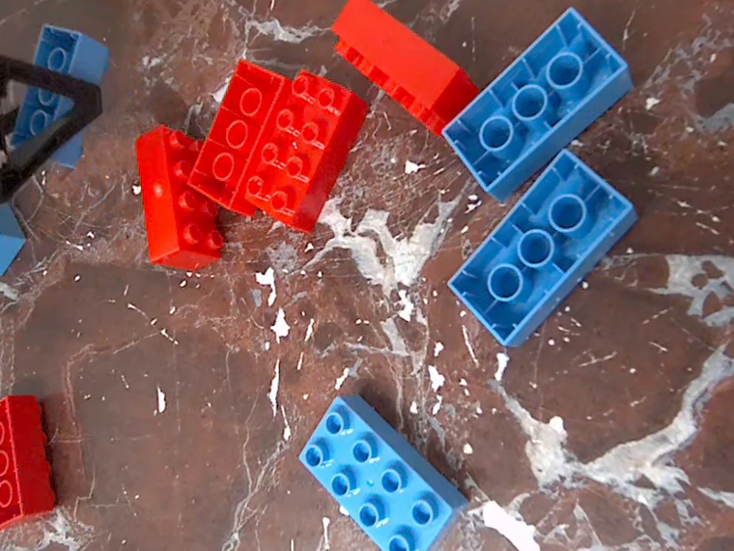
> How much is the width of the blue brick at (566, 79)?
0.037 meters wide.
